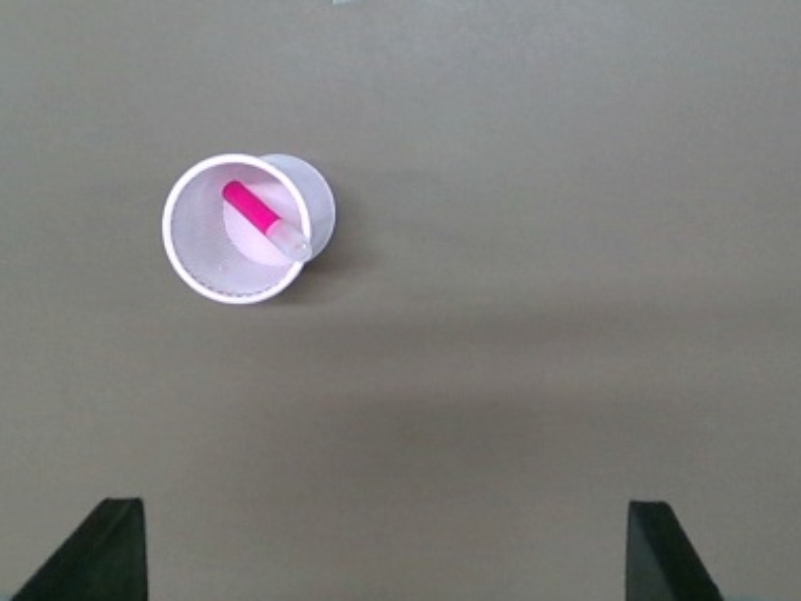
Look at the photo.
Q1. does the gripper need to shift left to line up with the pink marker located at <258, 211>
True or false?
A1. true

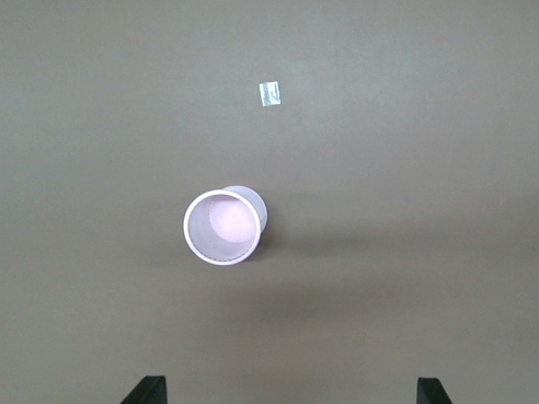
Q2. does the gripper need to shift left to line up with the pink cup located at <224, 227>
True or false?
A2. true

